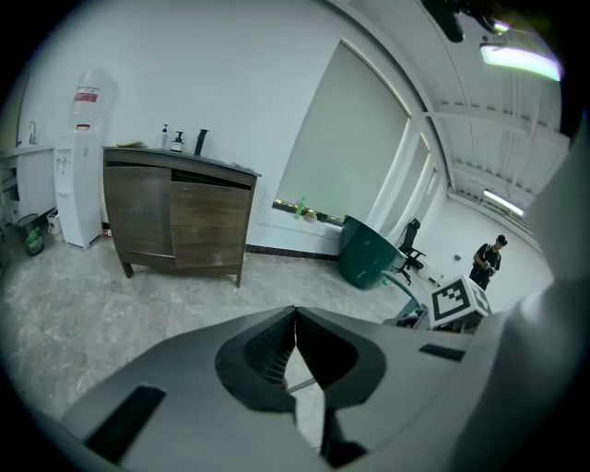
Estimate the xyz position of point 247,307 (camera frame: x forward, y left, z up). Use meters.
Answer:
(0.832, 0.300, -0.443)

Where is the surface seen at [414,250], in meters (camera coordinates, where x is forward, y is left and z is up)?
(2.022, -2.152, -0.191)

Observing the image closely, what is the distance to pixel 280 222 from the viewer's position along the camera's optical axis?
1357 millimetres

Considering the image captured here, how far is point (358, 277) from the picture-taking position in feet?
4.750

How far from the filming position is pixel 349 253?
1.457 meters

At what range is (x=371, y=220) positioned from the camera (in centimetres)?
202.1

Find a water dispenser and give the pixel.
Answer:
(78, 167)

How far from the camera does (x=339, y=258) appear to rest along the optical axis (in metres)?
1.656

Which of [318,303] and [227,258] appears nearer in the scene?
[227,258]

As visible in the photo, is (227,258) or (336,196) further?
(336,196)

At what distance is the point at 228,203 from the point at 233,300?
0.620m

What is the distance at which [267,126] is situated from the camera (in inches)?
35.15

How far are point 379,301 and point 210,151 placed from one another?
220.3 cm

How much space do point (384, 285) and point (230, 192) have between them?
7.543 ft

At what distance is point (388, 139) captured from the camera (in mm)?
1459

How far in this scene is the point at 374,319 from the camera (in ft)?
3.654

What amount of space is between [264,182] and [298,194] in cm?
44.8

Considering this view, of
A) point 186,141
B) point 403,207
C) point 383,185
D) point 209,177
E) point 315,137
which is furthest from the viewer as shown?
point 403,207
